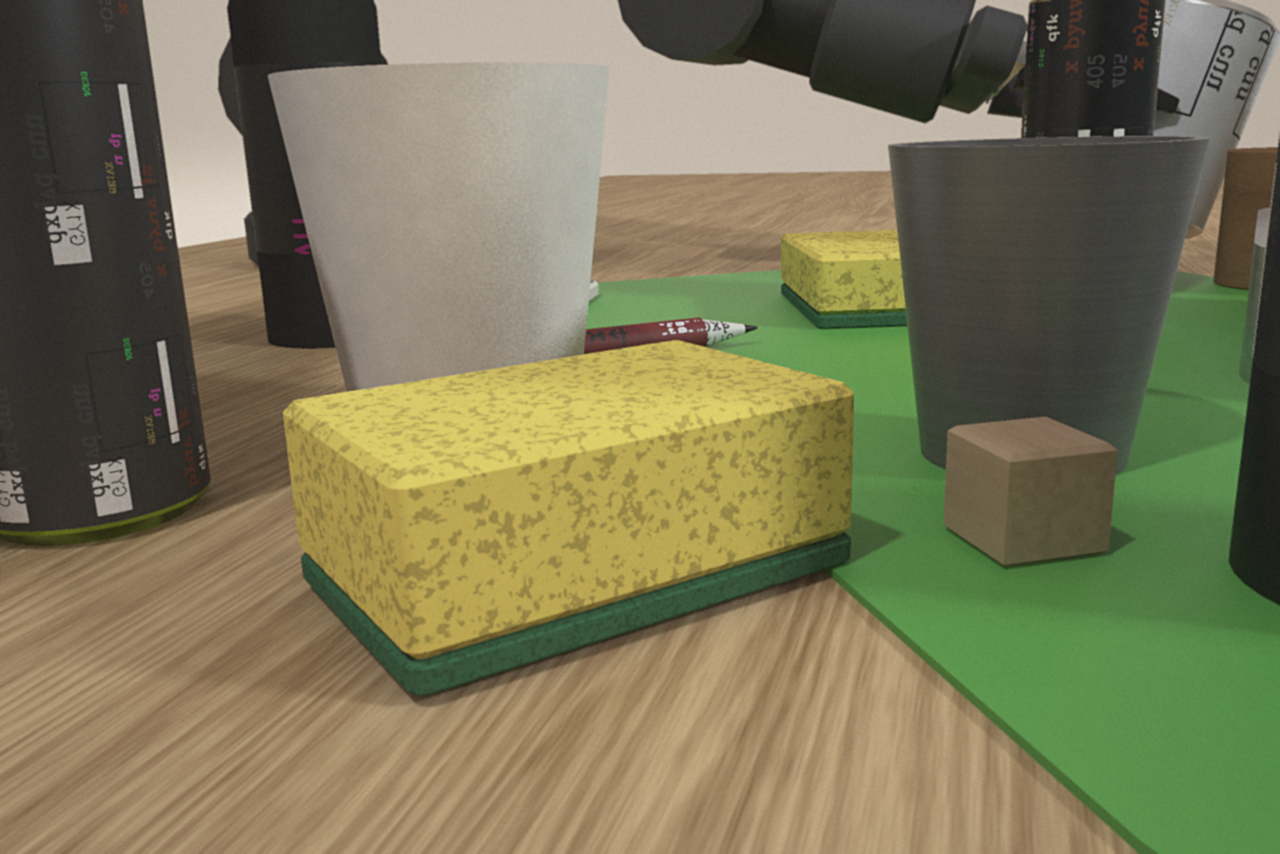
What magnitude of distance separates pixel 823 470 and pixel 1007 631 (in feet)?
0.145

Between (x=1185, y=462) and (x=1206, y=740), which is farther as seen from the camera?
(x=1185, y=462)

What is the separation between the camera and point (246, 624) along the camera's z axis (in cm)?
20.5

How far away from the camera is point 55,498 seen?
0.790 ft

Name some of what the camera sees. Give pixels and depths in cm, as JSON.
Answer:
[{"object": "sponge", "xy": [844, 278], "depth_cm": 45.4}]

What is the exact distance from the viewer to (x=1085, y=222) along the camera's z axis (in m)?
0.236

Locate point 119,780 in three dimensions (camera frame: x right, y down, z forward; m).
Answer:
(-0.074, 0.050, 0.156)

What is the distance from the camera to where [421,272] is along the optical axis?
0.906 feet

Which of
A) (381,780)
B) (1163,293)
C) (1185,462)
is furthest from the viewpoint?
(1185,462)

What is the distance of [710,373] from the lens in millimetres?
222

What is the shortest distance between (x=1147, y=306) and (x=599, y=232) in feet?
2.299

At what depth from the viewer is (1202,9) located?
540 millimetres

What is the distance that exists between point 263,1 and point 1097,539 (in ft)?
1.211

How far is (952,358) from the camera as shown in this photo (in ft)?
0.857

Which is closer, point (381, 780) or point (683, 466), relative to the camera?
point (381, 780)

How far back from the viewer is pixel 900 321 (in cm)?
46.0

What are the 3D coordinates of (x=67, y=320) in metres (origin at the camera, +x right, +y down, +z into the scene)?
(-0.122, -0.023, 0.233)

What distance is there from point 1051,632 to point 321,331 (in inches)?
13.79
